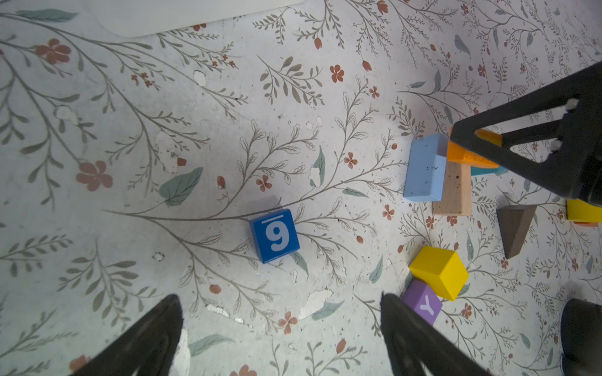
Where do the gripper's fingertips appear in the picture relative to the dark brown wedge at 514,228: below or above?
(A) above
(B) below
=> (B)
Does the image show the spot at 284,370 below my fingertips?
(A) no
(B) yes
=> (B)
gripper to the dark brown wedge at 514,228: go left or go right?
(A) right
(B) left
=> (A)
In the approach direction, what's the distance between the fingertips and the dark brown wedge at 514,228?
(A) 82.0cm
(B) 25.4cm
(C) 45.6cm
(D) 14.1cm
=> (D)
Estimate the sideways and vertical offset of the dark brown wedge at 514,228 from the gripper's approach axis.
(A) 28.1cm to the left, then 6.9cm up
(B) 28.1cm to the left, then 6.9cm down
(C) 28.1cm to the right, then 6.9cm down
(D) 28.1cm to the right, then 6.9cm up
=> (C)
